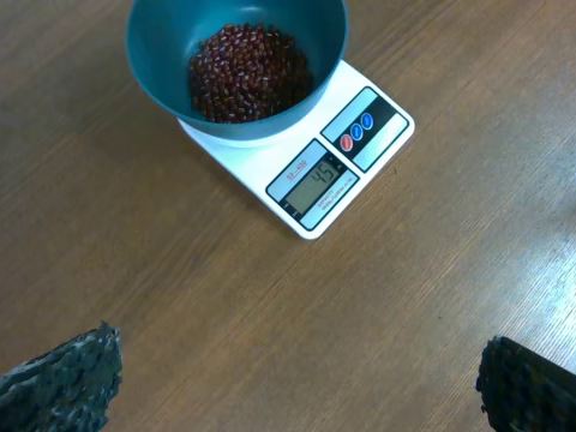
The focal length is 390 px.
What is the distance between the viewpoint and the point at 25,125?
15.89 inches

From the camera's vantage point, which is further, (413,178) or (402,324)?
(413,178)

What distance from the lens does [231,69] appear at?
0.35 metres

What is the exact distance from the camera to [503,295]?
0.33 m

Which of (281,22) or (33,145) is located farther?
(33,145)

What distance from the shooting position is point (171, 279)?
353mm

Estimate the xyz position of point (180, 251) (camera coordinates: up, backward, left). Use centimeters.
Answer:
(-3.2, -35.9, 9.7)

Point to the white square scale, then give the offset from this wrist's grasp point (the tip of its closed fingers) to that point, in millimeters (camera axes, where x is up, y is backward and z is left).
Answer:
(330,174), offset (71, -254, -35)

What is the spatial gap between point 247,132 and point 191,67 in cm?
11.0

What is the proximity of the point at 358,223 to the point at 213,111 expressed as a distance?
0.537 ft

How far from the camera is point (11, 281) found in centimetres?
36.2

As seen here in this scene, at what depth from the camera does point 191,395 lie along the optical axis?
0.33m

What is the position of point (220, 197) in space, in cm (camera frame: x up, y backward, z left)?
(1.7, -37.0, 6.3)

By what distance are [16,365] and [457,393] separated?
1.229ft

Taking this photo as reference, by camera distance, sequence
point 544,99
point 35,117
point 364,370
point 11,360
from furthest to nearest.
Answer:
point 35,117
point 544,99
point 11,360
point 364,370

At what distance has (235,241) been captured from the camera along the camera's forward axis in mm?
358

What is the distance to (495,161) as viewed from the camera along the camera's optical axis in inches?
14.23

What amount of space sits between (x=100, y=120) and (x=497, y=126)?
1.295ft
